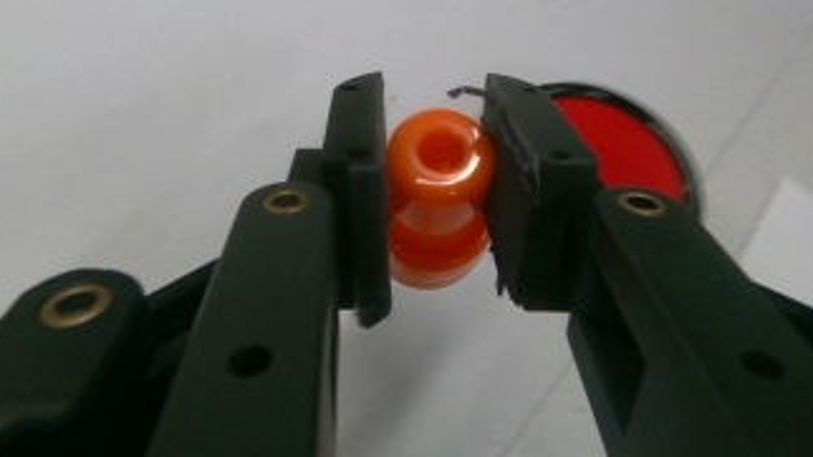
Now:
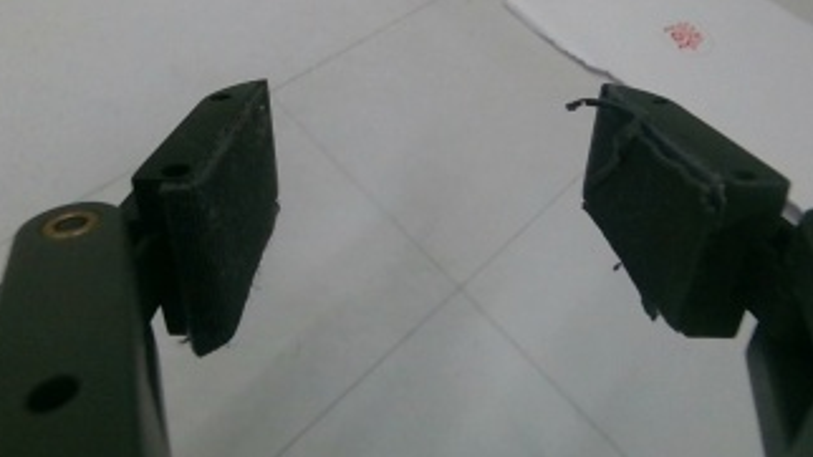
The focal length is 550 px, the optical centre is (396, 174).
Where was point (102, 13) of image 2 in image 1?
out of view
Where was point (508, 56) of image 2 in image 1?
out of view
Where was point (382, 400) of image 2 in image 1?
out of view
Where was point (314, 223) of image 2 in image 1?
out of view
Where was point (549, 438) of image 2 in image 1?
out of view
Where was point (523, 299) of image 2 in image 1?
out of view
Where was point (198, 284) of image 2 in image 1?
on the gripper
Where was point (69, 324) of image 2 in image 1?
on the gripper
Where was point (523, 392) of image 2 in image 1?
out of view
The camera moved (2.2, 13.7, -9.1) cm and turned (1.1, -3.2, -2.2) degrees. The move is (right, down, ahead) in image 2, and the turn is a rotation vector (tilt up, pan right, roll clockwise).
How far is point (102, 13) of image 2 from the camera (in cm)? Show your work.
Match in image 1: out of view, so can't triangulate
Estimated depth: about 19.8 cm
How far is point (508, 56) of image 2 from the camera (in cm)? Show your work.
Match in image 1: out of view, so can't triangulate
Estimated depth: about 21.1 cm
